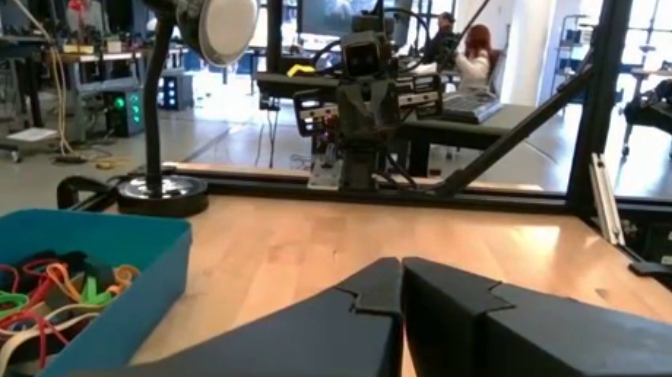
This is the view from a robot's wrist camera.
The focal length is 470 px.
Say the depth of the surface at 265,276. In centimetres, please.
The surface at 265,276 is at a depth of 51.0 centimetres.
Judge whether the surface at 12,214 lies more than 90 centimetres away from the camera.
No.
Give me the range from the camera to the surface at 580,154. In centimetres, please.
Relative to the camera, the surface at 580,154 sits at a depth of 72.4 centimetres.
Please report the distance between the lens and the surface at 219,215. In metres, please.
Along the camera's viewing axis, the surface at 219,215 is 0.680 metres out.
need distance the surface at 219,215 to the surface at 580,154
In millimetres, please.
The Euclidean distance from the surface at 219,215 to the surface at 580,154 measures 557 millimetres.
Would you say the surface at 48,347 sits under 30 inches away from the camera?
Yes.
